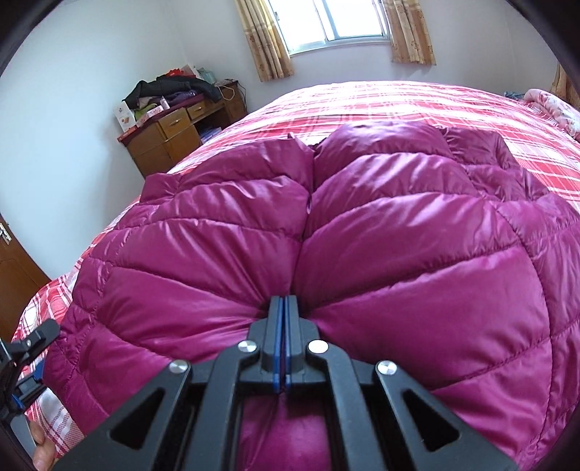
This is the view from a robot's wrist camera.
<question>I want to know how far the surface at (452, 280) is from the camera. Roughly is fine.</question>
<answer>About 7 centimetres.</answer>
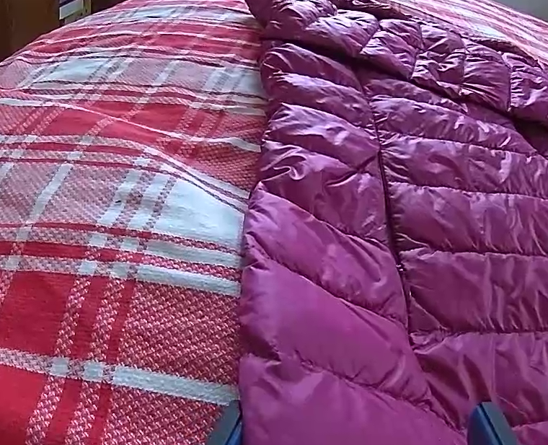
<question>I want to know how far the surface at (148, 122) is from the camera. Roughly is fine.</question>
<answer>About 26 centimetres.</answer>
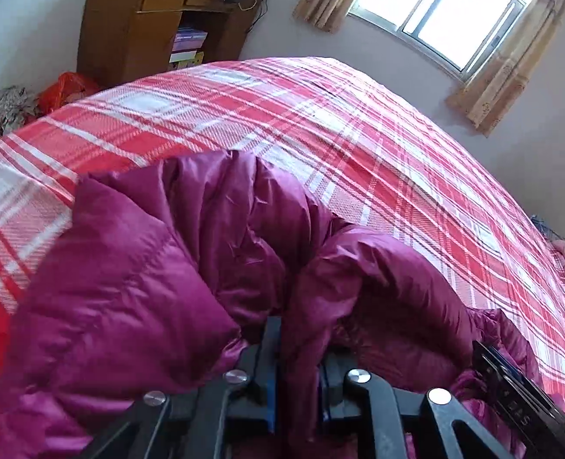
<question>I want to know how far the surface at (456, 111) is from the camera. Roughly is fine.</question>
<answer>About 145 centimetres.</answer>
